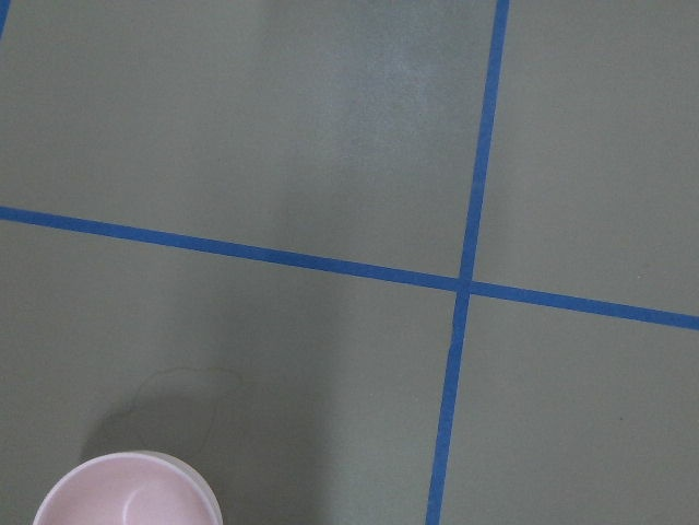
1. If I'm looking through this camera, how far away is pixel <427, 496>?
36.7 centimeters.
2. From the camera, how far is pixel <324, 327>?
37.8 centimeters.
3. What distance is pixel <208, 396> from the camera at?
37.4 centimeters.
4. Estimate how far from the lens pixel <404, 98> is.
39.4 centimeters.
5. Please report the distance between the lens and pixel <181, 79>.
39.5 centimeters.
